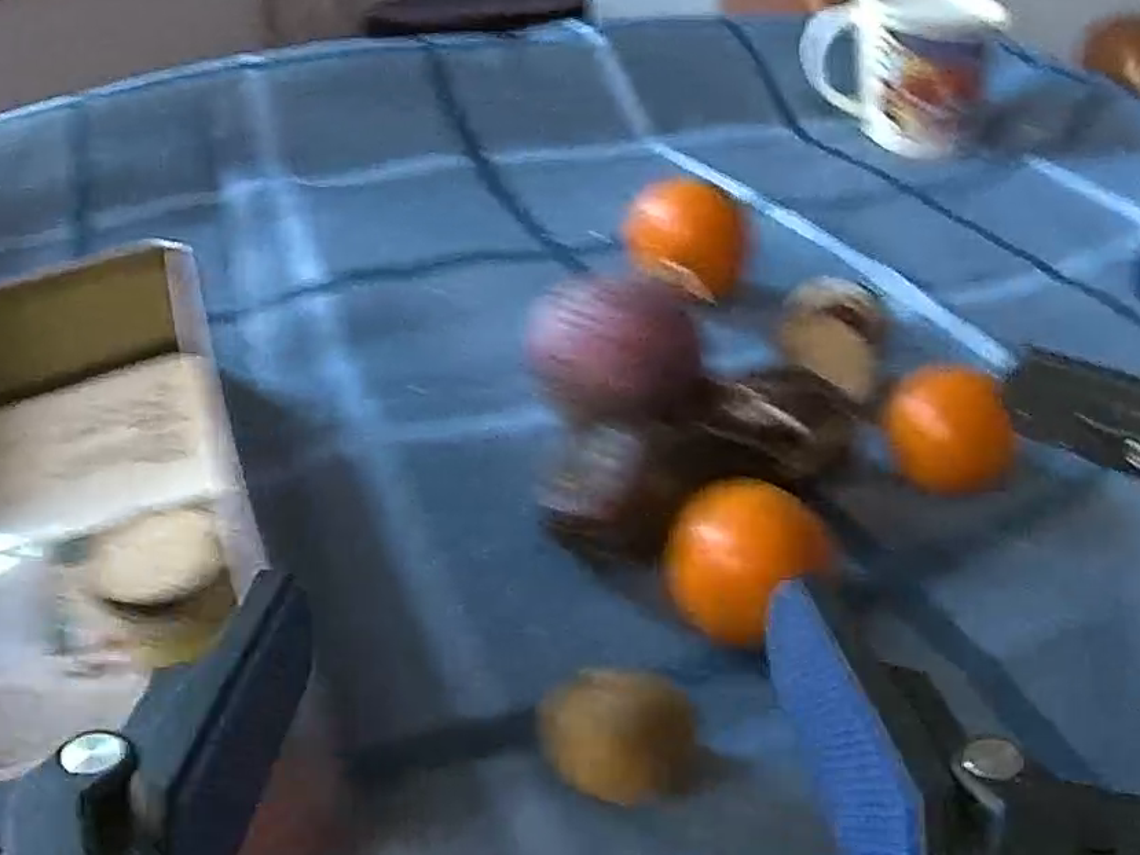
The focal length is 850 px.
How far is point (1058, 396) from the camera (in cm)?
14.4
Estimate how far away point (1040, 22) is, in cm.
219.8
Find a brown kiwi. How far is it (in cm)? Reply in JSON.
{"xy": [618, 734], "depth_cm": 13.9}
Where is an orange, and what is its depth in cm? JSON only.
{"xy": [741, 556], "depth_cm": 16.5}
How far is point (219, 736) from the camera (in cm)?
7.9
